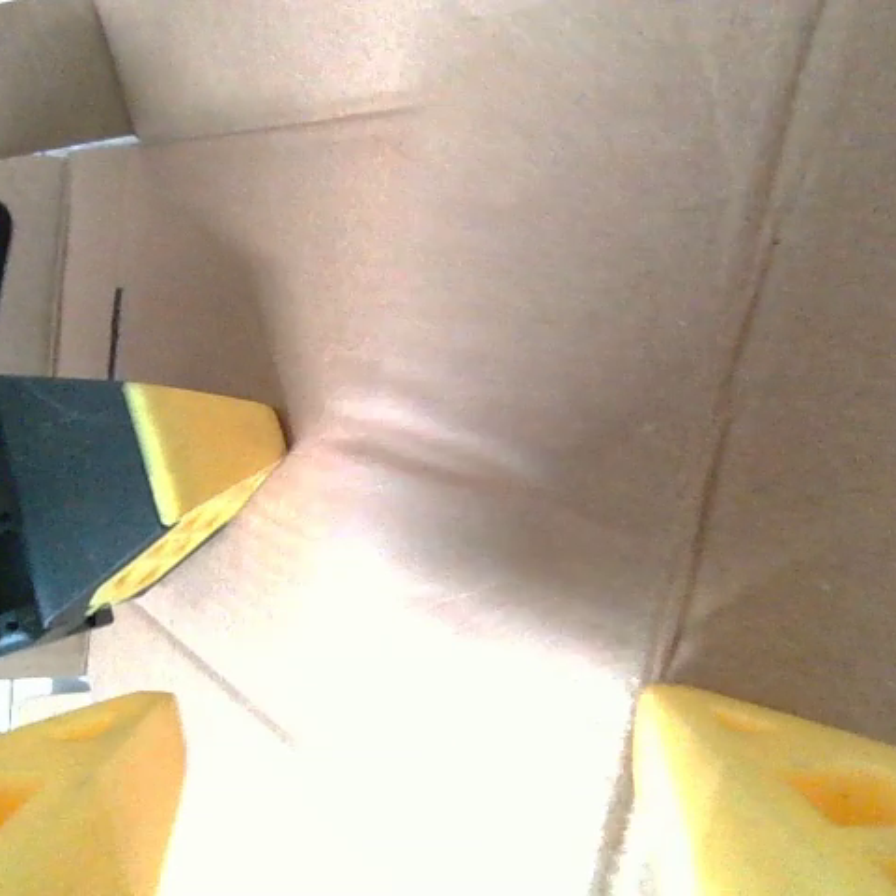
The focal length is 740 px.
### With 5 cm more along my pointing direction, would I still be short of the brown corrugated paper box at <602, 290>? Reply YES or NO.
YES

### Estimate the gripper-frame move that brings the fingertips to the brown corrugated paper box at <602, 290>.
Go 3.5 cm to the right, 4.0 cm up and 6.4 cm forward.

